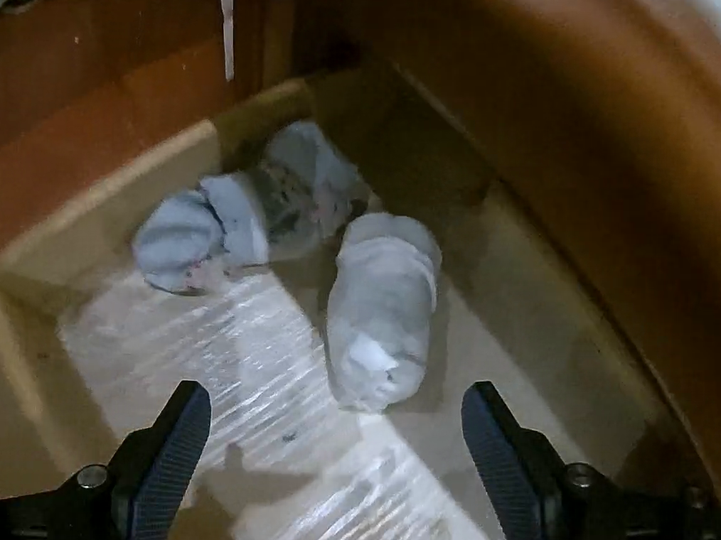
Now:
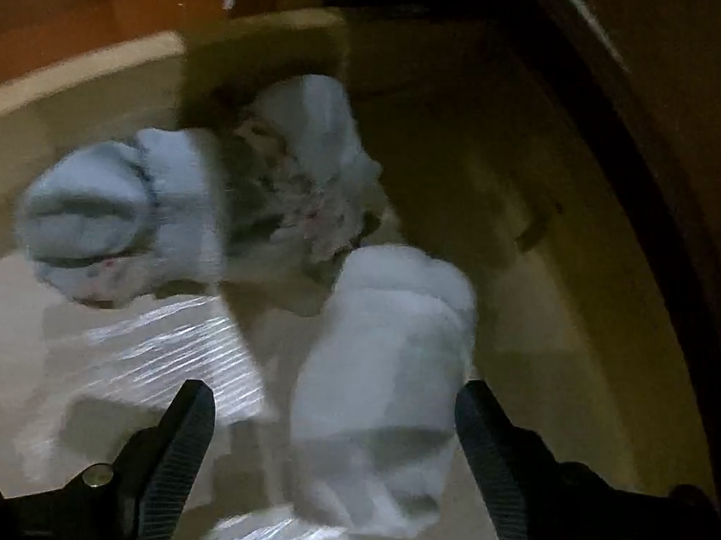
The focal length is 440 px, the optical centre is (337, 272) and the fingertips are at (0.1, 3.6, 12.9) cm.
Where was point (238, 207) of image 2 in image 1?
[270, 213]
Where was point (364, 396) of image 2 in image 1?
[368, 313]
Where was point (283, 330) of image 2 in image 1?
[317, 284]
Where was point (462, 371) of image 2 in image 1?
[429, 286]
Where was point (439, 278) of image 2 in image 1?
[403, 228]
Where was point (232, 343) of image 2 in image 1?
[286, 300]
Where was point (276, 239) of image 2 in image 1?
[298, 228]
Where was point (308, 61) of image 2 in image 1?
[291, 115]
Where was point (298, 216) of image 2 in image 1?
[307, 210]
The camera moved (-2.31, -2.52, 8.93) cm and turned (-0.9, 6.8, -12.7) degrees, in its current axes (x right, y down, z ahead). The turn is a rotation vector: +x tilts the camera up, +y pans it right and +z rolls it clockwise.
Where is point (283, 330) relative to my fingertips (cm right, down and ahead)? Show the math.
Match in image 1: (317, 284)
Lens distortion: small
With the camera's turn undone = (317, 284) rotated by (0.9, -6.8, 12.7) degrees = (263, 267)
Disparity in y = 267 - 330 = -63 px
Pixels from centre = 267 - 272 = -5 px
Depth = (focal length · move down - pixels from centre · move ahead) / disparity = (440 · (-2.52) - (-5) · 8.93) / (-63) = (-1108.8 - (-44.65)) / (-63) = -1064.15 / (-63) = 16.9 cm
Right of the camera = (x - centre x) · depth / focal length = (283 - 337) · 16.9 / 440 = -2.1 cm
Down from the camera = (y - centre y) · depth / focal length = (330 - 272) · 16.9 / 440 = 2.2 cm
From the fingertips = (right, down, depth) - fingertips = (-2.1, 2.2, 16.9) - (0.1, 3.6, 12.9) = (-2.2, -1.4, 4.0) cm
Is that point where the fingertips would close? no
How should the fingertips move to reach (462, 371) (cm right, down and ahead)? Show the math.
Match in image 1: (429, 286)
Lens distortion: small
With the camera's turn undone = (429, 286) rotated by (0.9, -6.8, 12.7) degrees = (371, 293)
Disparity in x = 371 - 462 = -91 px
Pixels from centre = 371 - 337 = 34 px
Depth = (focal length · move right - pixels from centre · move ahead) / disparity = (440 · (-2.31) - 34 · 8.93) / (-91) = (-1016.4 - 303.62) / (-91) = -1320.02 / (-91) = 14.5 cm
Right of the camera ≈ 4.3 cm
Down from the camera ≈ 3.4 cm
From the fingertips = (right, down, depth) - fingertips = (4.3, 3.4, 14.5) - (0.1, 3.6, 12.9) = (4.2, -0.2, 1.6) cm
Is that point where the fingertips would close? no
